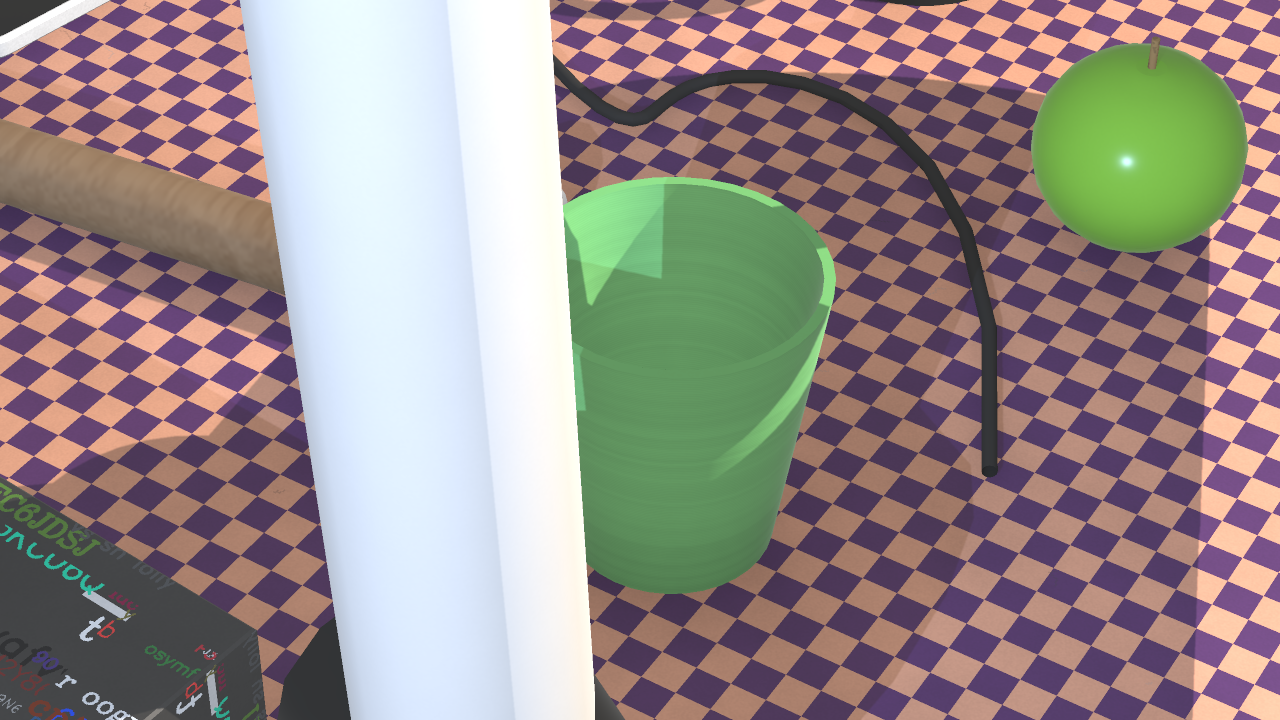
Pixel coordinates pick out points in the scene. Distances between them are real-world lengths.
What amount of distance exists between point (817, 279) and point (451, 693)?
0.759ft

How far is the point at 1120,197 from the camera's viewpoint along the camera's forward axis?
837 millimetres

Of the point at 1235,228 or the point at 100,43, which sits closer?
the point at 1235,228

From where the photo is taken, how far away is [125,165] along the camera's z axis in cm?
85.7

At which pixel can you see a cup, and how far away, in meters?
[689, 432], 0.708 meters

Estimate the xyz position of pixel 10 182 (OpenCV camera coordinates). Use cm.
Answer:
(-19.2, -5.4, 86.4)

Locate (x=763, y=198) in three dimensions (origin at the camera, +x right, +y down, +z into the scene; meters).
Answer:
(0.033, -0.043, 0.747)

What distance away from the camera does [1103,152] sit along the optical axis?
0.835m

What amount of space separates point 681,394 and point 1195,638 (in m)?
0.160

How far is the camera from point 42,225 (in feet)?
2.873

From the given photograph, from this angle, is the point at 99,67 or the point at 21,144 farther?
the point at 99,67

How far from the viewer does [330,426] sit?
495mm

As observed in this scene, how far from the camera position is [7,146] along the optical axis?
0.865 metres

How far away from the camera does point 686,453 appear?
28.13 inches

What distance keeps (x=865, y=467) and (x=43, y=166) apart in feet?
0.878

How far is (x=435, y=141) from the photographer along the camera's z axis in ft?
1.458

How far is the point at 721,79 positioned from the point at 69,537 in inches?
12.73

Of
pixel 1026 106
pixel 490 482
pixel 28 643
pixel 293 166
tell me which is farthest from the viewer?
pixel 1026 106
